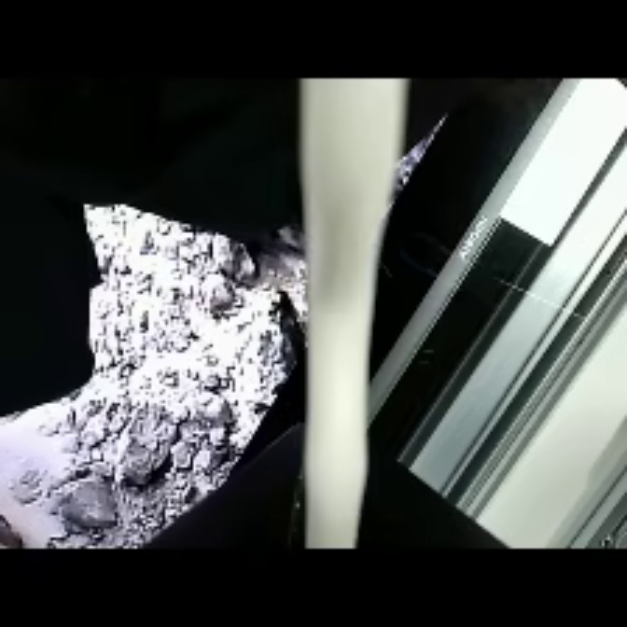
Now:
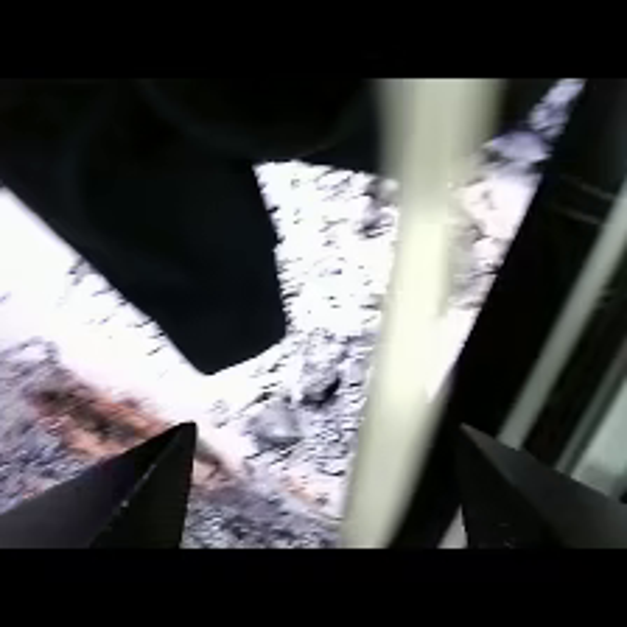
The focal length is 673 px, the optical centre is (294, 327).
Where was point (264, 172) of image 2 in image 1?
[88, 215]
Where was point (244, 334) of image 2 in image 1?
[52, 376]
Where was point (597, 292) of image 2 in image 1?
[400, 369]
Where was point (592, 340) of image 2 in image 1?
[392, 413]
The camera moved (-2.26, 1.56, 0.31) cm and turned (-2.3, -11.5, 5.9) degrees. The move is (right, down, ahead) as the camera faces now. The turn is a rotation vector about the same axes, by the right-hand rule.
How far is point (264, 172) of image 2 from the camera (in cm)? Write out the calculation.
In image 1: (88, 215)
Lens distortion: small
Without the rotation = (88, 215) rotated by (2.3, 11.5, -5.9) degrees = (217, 206)
Shift in x = 217 − 264 = -47 px
Pixels from centre = 217 − 294 = -77 px
Depth = (focal length × move right − pixels from centre × move ahead) / shift = (673 × (-2.26) − (-77) × 0.31) / (-47) = (-1520.98 − (-23.87)) / (-47) = -1497.11 / (-47) = 31.9 cm
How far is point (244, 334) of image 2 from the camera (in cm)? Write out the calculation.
In image 1: (52, 376)
Lens distortion: small
Without the rotation = (52, 376) rotated by (2.3, 11.5, -5.9) degrees = (201, 364)
Shift in x = 201 − 244 = -43 px
Pixels from centre = 201 − 294 = -93 px
Depth = (focal length × move right − pixels from centre × move ahead) / shift = (673 × (-2.26) − (-93) × 0.31) / (-43) = (-1520.98 − (-28.83)) / (-43) = -1492.15 / (-43) = 34.7 cm
